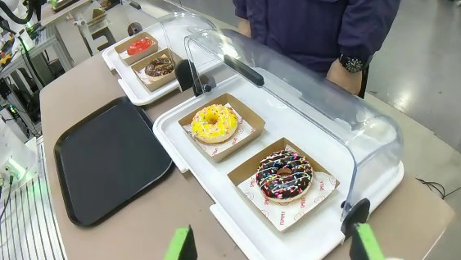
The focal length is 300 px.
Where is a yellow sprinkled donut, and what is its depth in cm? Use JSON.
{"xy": [214, 124], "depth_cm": 57.9}
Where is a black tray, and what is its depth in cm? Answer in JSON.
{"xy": [110, 158], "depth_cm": 60.8}
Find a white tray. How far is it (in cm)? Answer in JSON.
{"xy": [283, 257], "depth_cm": 39.8}
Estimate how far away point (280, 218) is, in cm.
43.6
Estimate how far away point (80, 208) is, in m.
0.525
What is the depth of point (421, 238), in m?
0.380
